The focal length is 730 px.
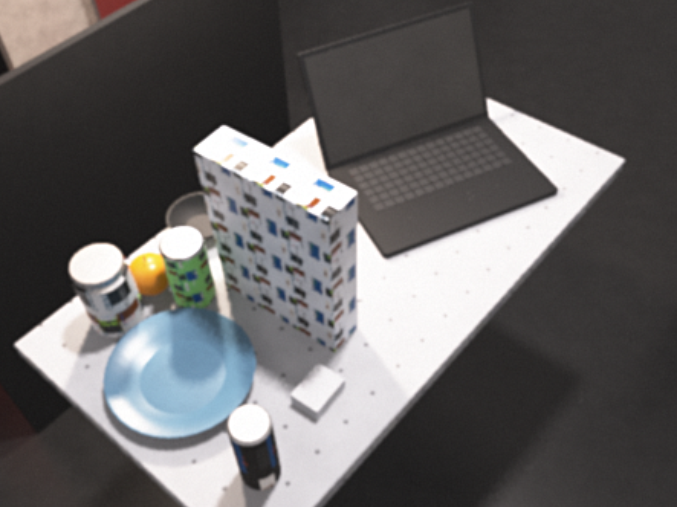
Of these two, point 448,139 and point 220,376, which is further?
point 448,139

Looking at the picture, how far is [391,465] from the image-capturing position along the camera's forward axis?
1664 mm

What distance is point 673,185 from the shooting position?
7.353 ft

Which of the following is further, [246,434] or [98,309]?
[98,309]

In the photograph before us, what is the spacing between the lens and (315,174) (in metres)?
0.891

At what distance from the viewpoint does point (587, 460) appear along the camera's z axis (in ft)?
5.456

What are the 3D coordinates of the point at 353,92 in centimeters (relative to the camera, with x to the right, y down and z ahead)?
(2.5, -27.5, 126.2)

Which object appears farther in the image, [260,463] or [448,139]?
[448,139]

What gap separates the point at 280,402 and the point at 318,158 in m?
0.503

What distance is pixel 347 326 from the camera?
1040 mm

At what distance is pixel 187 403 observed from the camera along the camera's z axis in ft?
3.254

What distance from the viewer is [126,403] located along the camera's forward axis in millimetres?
982

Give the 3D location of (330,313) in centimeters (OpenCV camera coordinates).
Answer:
(-1.1, 8.2, 97.8)

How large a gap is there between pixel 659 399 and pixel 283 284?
46.20 inches

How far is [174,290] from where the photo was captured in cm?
107.4

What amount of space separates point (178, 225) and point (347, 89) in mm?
369

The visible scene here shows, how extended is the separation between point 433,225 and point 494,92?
1.514 m
